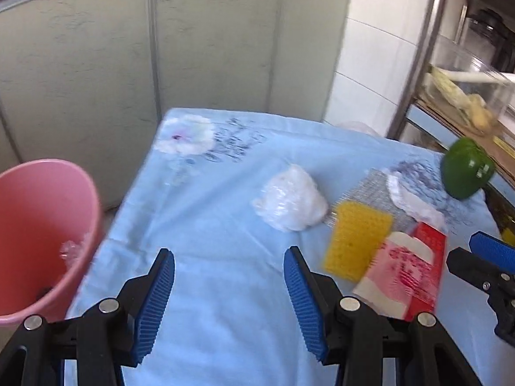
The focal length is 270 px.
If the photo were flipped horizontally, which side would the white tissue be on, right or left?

left

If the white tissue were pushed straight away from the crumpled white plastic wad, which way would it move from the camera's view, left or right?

right

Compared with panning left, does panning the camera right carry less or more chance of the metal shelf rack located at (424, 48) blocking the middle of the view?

more

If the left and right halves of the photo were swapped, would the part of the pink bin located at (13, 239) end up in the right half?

yes

